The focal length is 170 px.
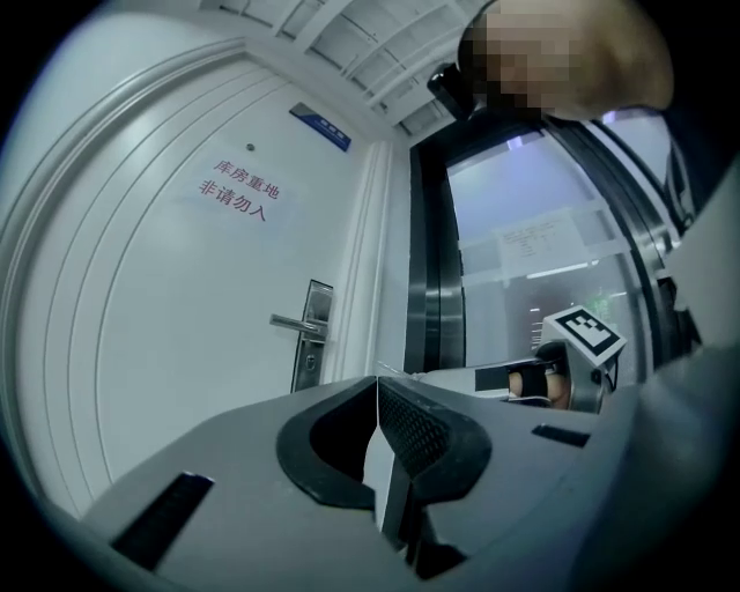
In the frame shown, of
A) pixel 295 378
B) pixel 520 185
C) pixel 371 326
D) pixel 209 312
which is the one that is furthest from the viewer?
pixel 520 185

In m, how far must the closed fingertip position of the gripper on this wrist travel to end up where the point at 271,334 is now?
0.335

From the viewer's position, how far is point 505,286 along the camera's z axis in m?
0.548

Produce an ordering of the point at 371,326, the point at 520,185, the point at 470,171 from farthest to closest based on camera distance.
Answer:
the point at 470,171
the point at 520,185
the point at 371,326

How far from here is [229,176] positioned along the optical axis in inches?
11.98

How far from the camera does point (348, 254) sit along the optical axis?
524 millimetres

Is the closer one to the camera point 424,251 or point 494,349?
point 494,349

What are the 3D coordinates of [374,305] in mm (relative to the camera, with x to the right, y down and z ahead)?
(6, 31, 517)

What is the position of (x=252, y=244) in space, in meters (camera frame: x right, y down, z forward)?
(-0.272, -0.116, 0.344)

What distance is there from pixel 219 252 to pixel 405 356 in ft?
2.082

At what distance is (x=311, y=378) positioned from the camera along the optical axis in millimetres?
389

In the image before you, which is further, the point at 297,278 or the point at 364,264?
the point at 364,264

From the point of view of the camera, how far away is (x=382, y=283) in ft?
1.907

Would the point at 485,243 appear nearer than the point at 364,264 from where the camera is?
No

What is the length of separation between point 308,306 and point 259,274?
138 millimetres

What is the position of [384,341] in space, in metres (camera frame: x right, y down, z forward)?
(0.041, 0.150, 0.551)

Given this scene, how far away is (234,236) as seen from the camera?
0.315 meters

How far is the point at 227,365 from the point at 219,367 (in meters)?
0.016

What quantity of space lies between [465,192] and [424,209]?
27.5cm

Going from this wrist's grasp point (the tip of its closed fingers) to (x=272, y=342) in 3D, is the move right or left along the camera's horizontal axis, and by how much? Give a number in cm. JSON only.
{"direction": "left", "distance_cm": 22.9}

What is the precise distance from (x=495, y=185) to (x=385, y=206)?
1.954ft

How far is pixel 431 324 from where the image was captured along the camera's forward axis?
64.7cm

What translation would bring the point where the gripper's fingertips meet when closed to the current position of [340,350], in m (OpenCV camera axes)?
(-0.089, 0.091, 0.326)

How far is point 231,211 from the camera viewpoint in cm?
31.2

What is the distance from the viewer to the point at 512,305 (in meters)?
0.513

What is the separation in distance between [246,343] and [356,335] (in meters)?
0.269

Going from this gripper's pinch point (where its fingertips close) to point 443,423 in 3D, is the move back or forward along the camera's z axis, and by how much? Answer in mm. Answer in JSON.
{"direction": "back", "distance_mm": 54}
